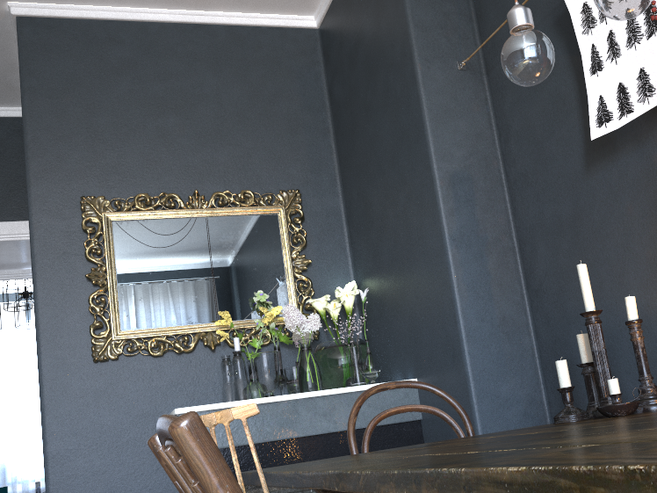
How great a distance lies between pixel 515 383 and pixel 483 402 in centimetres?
15

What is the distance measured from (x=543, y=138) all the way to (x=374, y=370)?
1.28 metres

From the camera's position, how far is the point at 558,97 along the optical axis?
2.68 m

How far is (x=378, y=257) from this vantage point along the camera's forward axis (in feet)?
11.8

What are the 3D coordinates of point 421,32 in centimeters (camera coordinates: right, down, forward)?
(37, -85, 313)

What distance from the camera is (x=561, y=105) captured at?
2660mm

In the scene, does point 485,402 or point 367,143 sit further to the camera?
point 367,143

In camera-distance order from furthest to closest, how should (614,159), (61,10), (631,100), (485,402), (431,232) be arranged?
1. (61,10)
2. (431,232)
3. (485,402)
4. (614,159)
5. (631,100)

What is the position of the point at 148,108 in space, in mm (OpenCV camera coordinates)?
(-876, -673, 3906)

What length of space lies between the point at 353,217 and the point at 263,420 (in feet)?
4.14

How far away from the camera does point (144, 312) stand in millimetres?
3610

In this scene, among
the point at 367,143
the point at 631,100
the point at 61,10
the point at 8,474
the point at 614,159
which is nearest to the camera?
the point at 631,100

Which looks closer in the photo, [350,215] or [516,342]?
[516,342]

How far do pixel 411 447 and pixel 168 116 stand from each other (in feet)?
8.46

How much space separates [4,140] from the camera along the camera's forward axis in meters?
4.82

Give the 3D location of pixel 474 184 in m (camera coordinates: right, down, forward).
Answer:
(0.57, -0.24, 3.01)

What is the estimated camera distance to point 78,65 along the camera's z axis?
3872 mm

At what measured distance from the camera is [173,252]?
3.72 m

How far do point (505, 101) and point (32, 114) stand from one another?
2185mm

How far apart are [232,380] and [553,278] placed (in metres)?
1.57

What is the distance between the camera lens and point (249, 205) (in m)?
3.87

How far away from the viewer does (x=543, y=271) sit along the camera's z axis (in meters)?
2.82
